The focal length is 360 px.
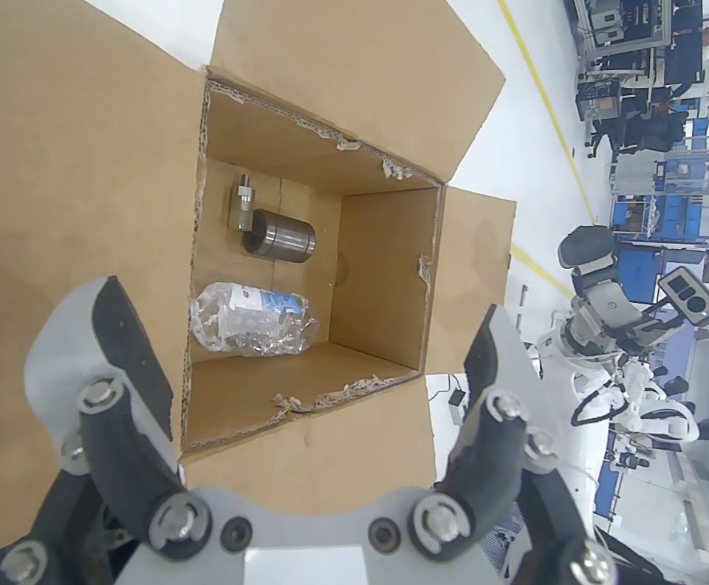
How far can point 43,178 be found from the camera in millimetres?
129

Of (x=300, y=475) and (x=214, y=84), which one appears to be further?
(x=300, y=475)

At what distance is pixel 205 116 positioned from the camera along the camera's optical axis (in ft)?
0.630

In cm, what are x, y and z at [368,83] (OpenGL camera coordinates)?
(1.1, 16.2, -27.2)

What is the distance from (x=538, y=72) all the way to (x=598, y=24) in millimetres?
1512

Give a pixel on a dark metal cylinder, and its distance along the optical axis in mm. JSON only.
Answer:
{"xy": [282, 237], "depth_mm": 386}

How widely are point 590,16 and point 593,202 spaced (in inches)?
115.52

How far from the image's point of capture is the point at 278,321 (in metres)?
0.402

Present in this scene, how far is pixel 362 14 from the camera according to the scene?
0.237m

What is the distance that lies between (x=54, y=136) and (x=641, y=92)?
615.8 centimetres

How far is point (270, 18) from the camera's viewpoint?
0.196m

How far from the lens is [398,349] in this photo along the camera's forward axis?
458 millimetres

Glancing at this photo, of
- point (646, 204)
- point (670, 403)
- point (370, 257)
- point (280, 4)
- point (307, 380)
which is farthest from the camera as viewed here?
point (646, 204)

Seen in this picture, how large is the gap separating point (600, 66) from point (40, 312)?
5803 mm

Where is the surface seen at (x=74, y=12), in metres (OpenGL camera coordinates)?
(-0.117, 0.118, -0.127)

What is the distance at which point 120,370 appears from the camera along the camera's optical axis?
7.4cm

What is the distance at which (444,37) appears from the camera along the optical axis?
0.300 meters

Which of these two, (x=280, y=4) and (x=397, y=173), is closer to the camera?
(x=280, y=4)

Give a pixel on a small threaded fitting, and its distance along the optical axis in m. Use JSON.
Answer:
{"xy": [243, 202], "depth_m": 0.384}

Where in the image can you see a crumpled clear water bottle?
(254, 319)
